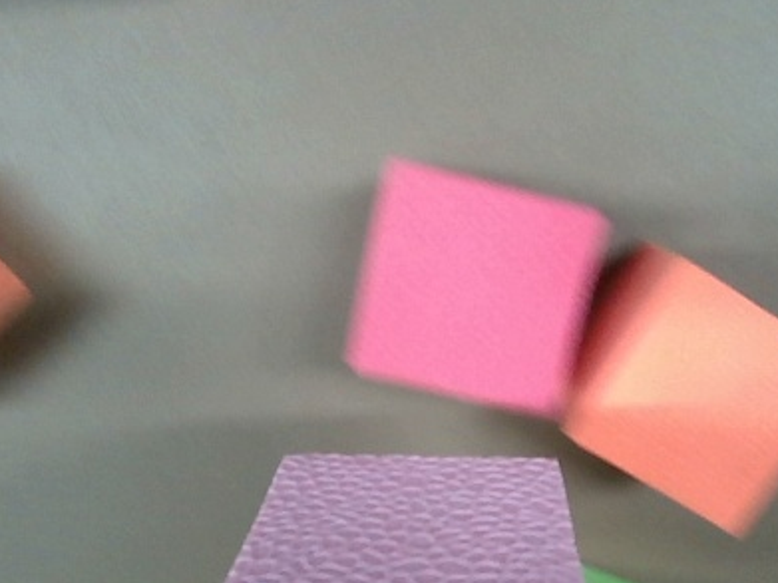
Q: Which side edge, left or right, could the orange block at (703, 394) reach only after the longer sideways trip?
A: left
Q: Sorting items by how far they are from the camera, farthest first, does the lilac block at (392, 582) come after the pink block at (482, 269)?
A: yes
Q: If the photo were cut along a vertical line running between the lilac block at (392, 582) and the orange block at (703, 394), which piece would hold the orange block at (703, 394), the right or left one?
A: right
